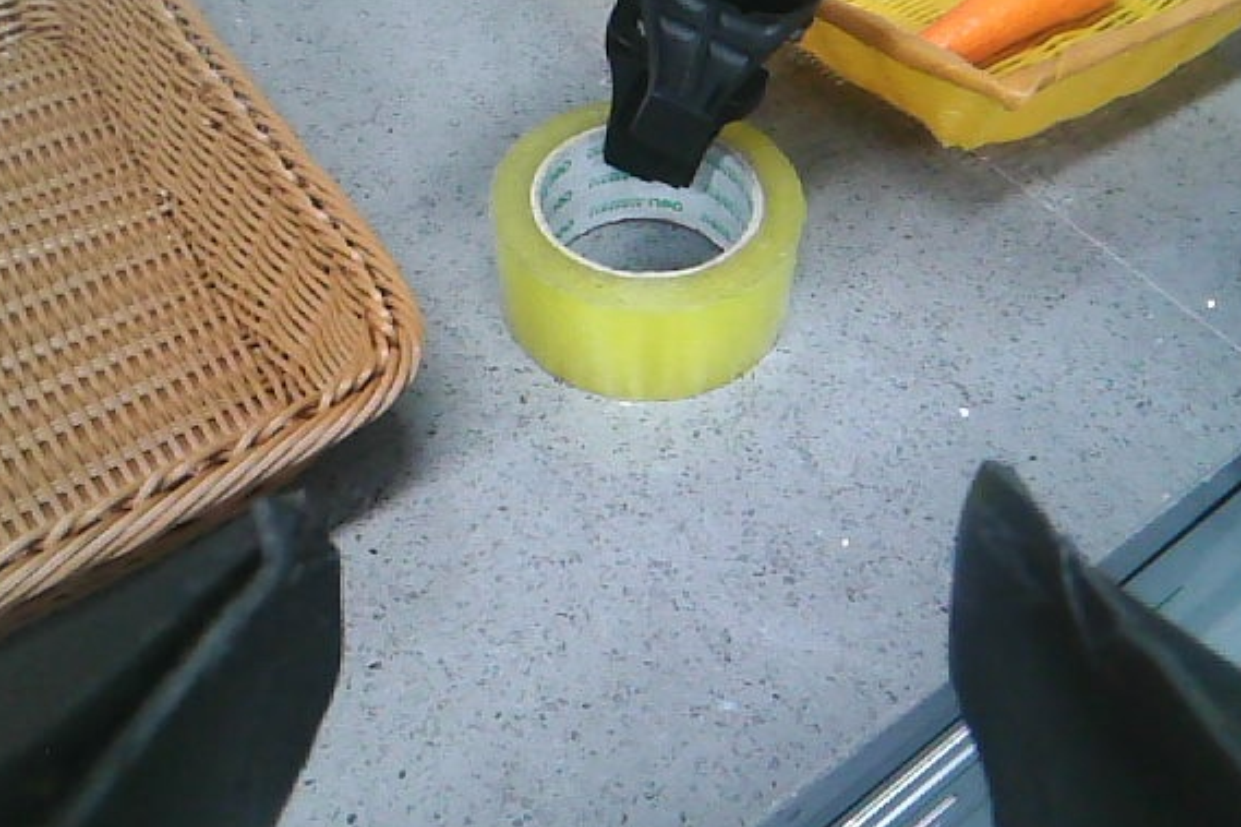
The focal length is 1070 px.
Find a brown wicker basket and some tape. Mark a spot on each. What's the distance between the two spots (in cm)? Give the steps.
Brown wicker basket: pixel (195, 317), depth ~ 37.2 cm
Tape: pixel (620, 332), depth ~ 35.0 cm
Gap across the image ~ 14.8 cm
Depth gap = 37.2 - 35.0 = 2.2 cm
Distance = sqrt(gap across the image**2 + depth gap**2) = sqrt(14.8**2 + 2.2**2) = 15.0 cm
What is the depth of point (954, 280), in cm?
41.9
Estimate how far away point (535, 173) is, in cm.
38.0
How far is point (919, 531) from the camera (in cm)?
34.6
